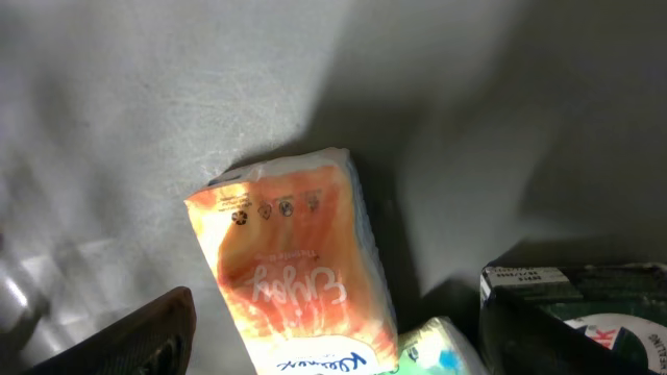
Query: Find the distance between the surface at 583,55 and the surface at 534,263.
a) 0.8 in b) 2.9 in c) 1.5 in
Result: b) 2.9 in
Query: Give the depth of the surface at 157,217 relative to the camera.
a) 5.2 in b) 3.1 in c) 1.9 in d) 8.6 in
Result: a) 5.2 in
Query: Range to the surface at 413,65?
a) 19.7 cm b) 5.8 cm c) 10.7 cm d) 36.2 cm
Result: c) 10.7 cm
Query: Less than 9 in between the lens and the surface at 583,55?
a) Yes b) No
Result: a) Yes
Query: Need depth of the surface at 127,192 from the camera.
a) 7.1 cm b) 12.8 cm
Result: b) 12.8 cm
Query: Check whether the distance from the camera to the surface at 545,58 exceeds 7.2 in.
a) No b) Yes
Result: a) No
